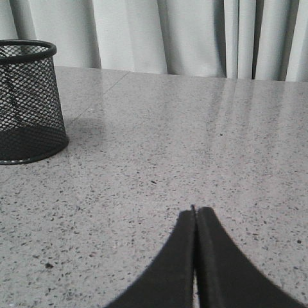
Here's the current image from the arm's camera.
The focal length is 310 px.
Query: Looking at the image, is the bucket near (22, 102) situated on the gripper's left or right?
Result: Left.
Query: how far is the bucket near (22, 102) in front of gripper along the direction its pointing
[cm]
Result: 17.0 centimetres.
